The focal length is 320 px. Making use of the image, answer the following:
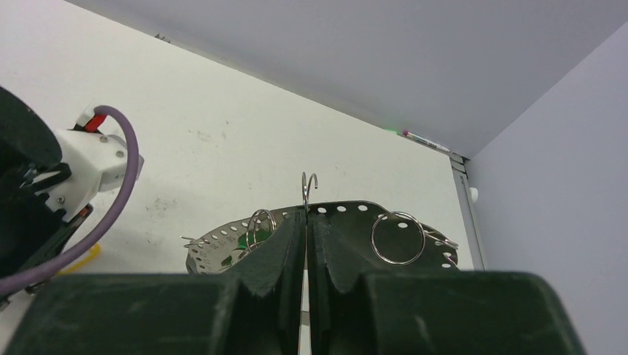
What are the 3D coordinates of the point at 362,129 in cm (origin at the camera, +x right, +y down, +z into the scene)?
(11.0, -10.4, 69.9)

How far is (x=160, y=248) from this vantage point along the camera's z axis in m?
0.390

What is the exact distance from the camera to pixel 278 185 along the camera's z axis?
20.35 inches

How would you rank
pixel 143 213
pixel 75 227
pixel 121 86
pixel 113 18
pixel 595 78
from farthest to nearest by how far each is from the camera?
1. pixel 113 18
2. pixel 595 78
3. pixel 121 86
4. pixel 143 213
5. pixel 75 227

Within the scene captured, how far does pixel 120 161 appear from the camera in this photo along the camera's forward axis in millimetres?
267

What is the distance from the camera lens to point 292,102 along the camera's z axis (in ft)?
2.177

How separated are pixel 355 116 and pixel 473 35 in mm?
279

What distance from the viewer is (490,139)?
75.1cm

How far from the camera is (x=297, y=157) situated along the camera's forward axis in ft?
1.873

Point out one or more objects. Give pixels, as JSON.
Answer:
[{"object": "keyring", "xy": [305, 186]}, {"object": "perforated shiny metal dish", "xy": [215, 248]}, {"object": "green tag", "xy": [262, 235]}]

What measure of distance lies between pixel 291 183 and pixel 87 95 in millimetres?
342

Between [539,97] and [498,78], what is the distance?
0.337 feet

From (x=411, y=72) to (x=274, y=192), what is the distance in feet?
1.276

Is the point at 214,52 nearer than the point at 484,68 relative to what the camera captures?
No

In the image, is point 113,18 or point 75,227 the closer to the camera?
point 75,227

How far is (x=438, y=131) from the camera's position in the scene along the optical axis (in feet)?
2.489

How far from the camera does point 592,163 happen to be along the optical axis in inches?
20.08

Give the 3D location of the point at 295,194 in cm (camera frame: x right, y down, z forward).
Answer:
(-2.6, 2.8, 52.1)
